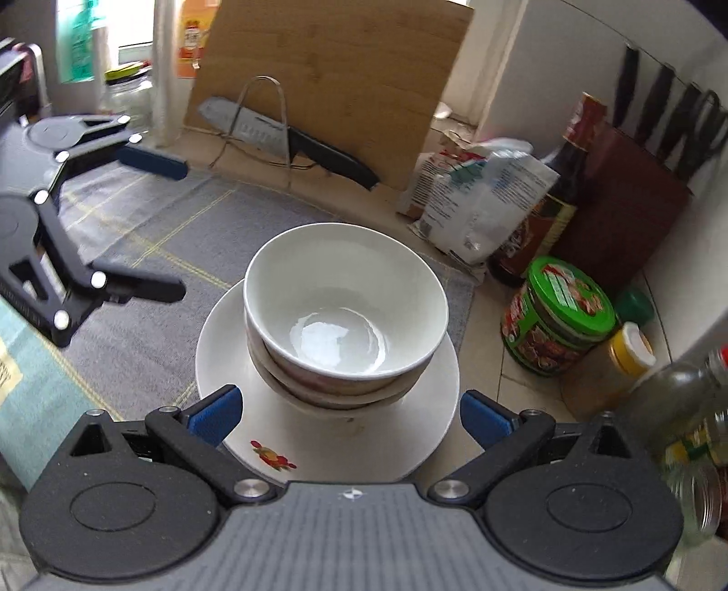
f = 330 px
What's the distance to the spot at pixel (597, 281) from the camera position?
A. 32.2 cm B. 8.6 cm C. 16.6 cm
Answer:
A. 32.2 cm
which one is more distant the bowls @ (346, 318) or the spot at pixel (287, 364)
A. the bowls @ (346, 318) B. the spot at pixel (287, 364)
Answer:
A. the bowls @ (346, 318)
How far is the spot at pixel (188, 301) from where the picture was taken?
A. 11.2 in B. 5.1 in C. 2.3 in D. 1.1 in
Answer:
A. 11.2 in
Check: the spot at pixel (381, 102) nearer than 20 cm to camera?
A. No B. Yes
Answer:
A. No
